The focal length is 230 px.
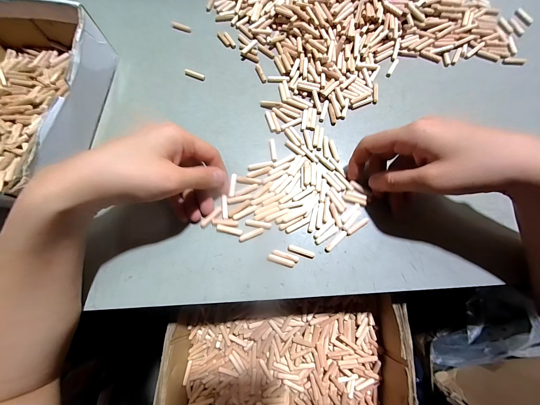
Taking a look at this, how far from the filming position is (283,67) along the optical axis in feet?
1.021

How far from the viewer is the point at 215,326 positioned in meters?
0.336

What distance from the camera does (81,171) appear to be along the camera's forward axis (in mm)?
164

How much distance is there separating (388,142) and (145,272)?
0.920 ft

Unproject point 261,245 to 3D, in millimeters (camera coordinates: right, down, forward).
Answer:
(-9, 47, 252)

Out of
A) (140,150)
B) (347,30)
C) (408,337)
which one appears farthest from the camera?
(347,30)

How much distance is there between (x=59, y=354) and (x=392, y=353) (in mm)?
375

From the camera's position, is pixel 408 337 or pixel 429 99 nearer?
pixel 408 337

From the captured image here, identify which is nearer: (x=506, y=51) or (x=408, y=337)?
(x=408, y=337)

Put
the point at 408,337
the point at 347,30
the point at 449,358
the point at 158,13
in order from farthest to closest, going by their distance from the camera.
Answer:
1. the point at 449,358
2. the point at 158,13
3. the point at 347,30
4. the point at 408,337

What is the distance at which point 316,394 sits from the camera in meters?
0.296

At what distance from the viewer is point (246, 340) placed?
0.322 meters

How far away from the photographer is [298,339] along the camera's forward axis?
30.6 centimetres

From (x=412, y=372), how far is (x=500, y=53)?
0.444 meters

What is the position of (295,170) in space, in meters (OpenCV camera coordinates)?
(0.031, -0.038, 0.270)

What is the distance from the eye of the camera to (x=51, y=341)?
200mm

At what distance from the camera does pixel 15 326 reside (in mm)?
179

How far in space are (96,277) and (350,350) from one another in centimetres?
32.3

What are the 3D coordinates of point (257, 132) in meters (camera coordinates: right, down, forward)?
(-0.016, -0.090, 0.291)

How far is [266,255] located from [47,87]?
34.7 cm

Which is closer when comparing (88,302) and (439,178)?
(439,178)

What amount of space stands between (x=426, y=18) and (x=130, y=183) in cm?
43.0

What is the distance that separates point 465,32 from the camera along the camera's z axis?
32.5 cm
